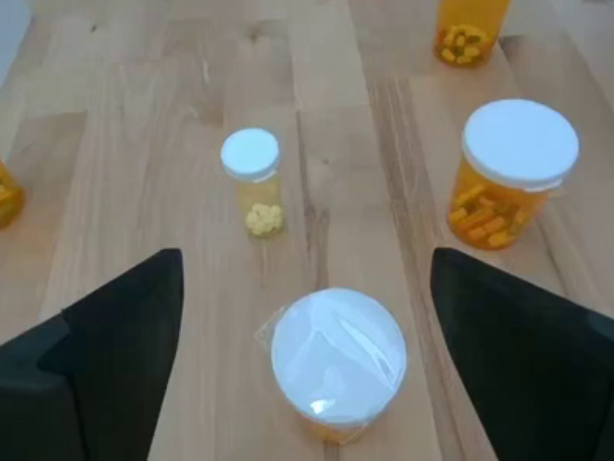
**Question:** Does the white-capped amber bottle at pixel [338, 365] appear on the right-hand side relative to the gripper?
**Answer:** yep

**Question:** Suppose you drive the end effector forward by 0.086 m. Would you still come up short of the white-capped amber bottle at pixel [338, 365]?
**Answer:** nope

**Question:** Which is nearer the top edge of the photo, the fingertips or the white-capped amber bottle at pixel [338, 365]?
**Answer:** the fingertips

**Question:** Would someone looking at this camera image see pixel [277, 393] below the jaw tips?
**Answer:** yep

